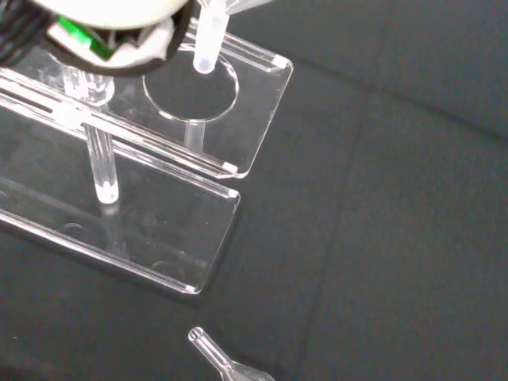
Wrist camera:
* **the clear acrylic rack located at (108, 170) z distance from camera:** 34.5 cm
